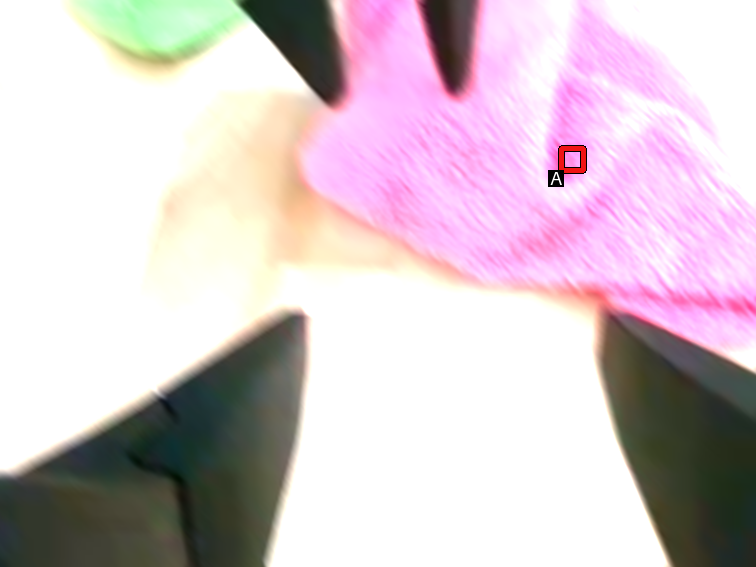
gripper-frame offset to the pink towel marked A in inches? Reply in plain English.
The three-part move needed to put the fingertips on the pink towel marked A is 1.7 inches to the right, 0.0 inches up and 4.2 inches forward.

